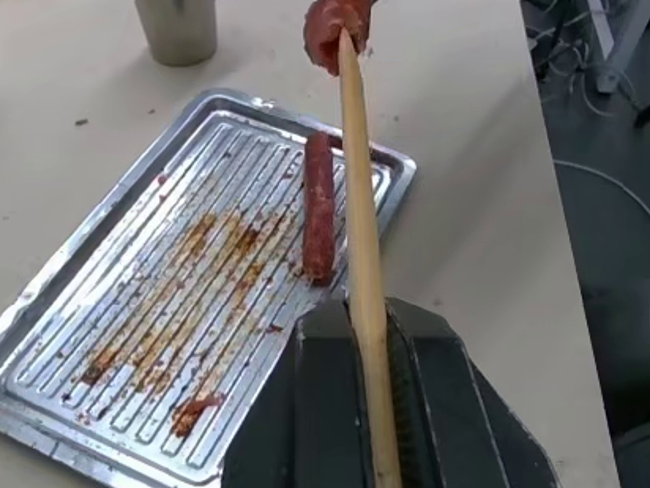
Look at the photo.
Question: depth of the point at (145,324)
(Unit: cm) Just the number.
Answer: 29.3

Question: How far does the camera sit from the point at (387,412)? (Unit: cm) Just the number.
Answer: 7.5

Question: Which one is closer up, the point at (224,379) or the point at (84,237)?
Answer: point at (224,379)

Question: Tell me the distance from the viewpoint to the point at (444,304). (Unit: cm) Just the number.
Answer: 30.1

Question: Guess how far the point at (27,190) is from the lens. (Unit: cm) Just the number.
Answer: 36.2

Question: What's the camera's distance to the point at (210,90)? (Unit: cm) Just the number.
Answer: 38.8

